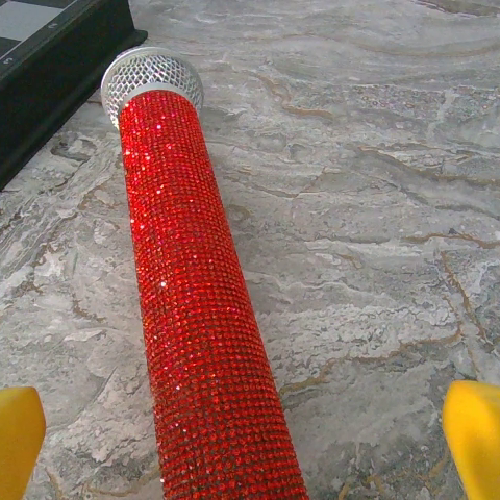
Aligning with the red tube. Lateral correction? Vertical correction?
0.5 cm to the left / 1.8 cm down
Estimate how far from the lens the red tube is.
10.3 cm
